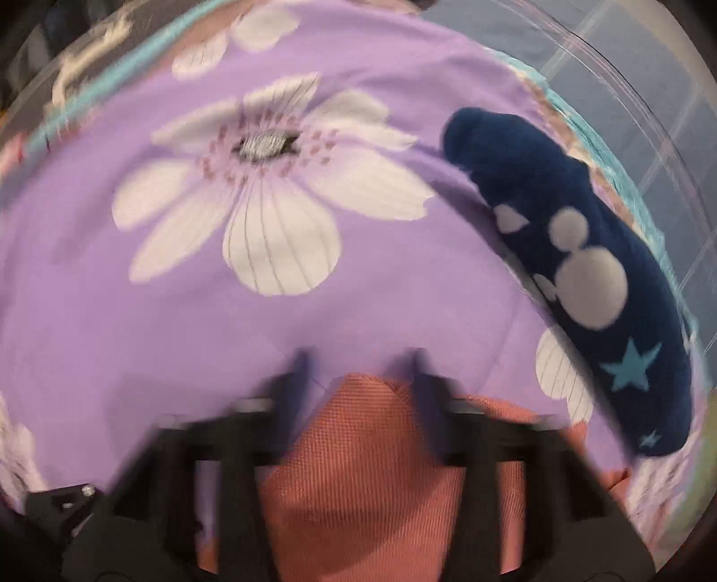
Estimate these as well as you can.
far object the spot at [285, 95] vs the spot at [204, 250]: the spot at [285, 95]
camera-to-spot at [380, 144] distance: 20.0 cm
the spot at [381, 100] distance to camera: 22.2 cm
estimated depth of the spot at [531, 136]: 14.2 cm
